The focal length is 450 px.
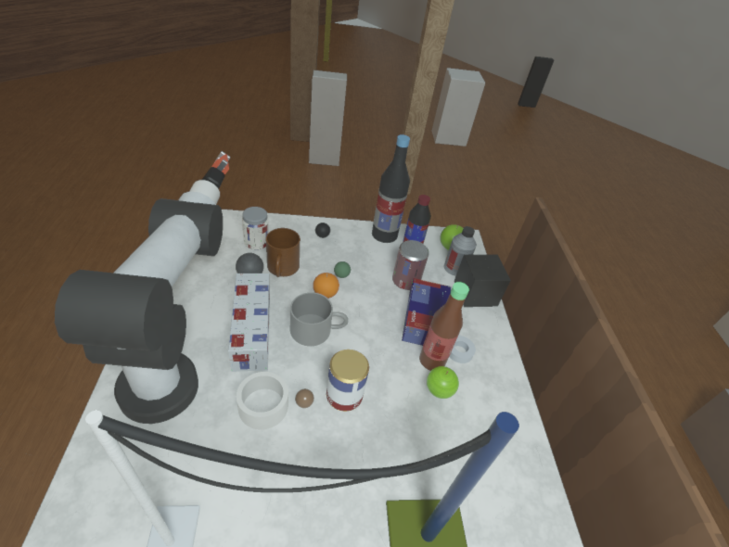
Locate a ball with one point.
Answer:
[304,398]

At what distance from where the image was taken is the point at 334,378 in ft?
2.66

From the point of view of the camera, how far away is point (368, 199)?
2.52 metres

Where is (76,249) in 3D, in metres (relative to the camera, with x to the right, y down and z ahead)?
(-1.273, -0.105, 1.972)

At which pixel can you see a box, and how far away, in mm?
[249, 323], 910 mm

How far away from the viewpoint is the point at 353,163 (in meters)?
2.77

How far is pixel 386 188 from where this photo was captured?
114.0 cm

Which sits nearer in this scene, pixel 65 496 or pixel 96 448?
pixel 65 496

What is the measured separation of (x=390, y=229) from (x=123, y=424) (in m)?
0.90

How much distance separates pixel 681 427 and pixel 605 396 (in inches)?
42.96

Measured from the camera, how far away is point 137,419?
796 millimetres

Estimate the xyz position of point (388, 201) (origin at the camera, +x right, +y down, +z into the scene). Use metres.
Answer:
(0.062, -0.187, 1.161)

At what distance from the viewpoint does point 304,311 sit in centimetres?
102.3

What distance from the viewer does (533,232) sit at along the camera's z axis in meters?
1.29

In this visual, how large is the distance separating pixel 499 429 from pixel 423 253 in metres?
0.65

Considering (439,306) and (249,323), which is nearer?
(249,323)

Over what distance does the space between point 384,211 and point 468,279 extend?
287mm

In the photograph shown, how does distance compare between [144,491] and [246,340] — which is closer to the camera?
[144,491]

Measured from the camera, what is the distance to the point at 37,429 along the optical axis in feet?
4.60
